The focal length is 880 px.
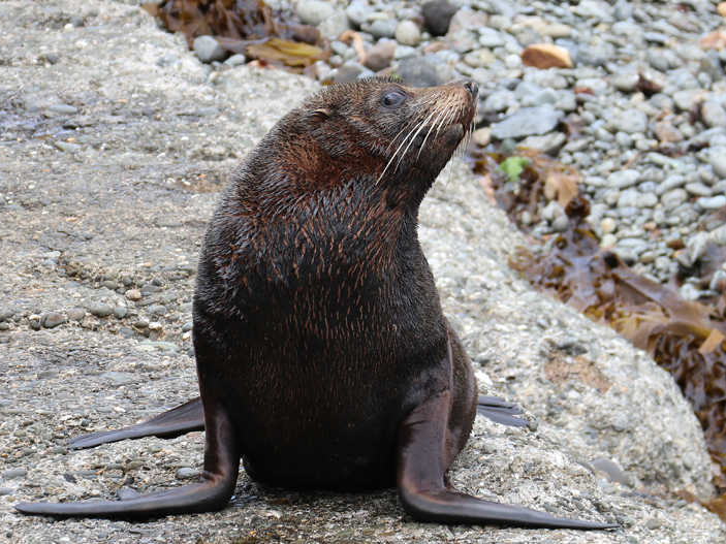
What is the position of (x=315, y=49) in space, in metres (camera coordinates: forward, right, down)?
(11.96, -0.65, -3.05)

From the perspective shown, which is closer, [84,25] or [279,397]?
[279,397]

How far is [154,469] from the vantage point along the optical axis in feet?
11.9

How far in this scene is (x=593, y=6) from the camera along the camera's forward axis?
1483 cm

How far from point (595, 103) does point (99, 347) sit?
9097 mm

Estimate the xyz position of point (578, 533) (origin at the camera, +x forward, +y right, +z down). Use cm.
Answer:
(334, 82, 100)

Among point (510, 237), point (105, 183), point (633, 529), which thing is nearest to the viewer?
point (633, 529)

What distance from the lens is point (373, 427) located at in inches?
133

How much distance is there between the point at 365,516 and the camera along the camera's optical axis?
334 cm

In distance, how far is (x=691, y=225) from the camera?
10.0 metres

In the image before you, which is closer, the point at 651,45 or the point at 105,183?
the point at 105,183

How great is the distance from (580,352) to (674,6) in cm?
1123

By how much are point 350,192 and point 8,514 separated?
1.69 m

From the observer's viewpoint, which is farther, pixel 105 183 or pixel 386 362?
pixel 105 183

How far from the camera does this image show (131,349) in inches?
195

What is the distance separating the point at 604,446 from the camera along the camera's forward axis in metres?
5.99

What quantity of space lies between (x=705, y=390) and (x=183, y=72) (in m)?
6.46

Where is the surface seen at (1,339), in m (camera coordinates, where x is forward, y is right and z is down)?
(4.78, -1.97, 0.37)

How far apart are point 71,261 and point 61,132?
2805 mm

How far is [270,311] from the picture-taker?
3215 mm

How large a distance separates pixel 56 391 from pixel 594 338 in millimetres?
4106

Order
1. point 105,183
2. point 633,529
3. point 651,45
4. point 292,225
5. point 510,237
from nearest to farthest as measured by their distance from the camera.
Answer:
point 292,225 < point 633,529 < point 105,183 < point 510,237 < point 651,45

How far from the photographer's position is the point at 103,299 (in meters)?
5.36
